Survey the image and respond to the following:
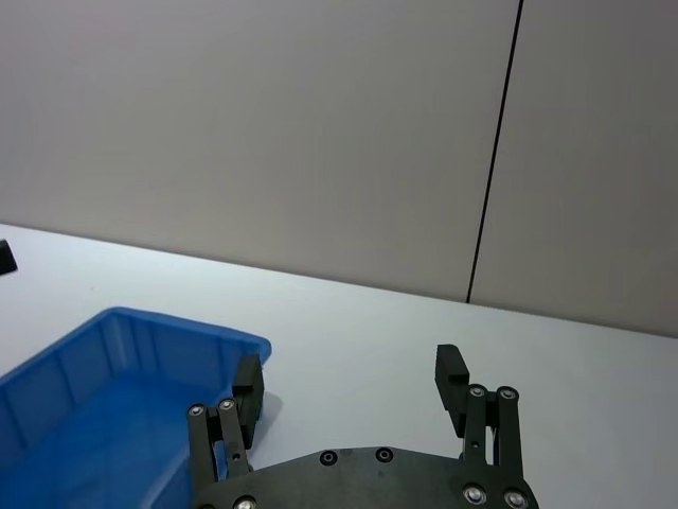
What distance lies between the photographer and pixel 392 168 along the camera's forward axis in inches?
21.08

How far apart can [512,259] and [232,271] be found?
39.5cm

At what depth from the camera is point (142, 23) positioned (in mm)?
553

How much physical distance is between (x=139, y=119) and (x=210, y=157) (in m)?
0.123

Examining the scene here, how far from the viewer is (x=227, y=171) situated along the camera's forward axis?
1.996 feet

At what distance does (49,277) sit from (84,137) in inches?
8.86

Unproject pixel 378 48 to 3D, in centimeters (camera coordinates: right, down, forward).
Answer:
(4.9, -24.2, 48.6)

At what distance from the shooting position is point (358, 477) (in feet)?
0.325

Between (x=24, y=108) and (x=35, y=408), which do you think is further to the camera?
(x=24, y=108)

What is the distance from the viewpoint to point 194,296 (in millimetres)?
568

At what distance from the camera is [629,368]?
1.481 feet

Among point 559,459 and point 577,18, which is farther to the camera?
point 577,18

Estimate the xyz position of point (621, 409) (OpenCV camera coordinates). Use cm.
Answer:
(27.3, 14.9, 39.7)

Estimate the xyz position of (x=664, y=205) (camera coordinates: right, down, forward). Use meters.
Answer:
(0.358, -0.055, 0.452)

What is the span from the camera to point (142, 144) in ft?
2.063

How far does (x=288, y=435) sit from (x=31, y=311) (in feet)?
1.285

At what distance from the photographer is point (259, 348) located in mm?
363

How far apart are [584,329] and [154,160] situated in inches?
25.41

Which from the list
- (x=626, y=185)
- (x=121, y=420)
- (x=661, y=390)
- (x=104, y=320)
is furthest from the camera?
(x=626, y=185)

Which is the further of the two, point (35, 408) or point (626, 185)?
point (626, 185)

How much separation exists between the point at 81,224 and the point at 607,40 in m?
0.807

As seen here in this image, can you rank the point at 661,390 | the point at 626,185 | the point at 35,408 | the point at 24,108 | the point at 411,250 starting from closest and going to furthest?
the point at 35,408
the point at 661,390
the point at 626,185
the point at 411,250
the point at 24,108

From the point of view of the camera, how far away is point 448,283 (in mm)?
574
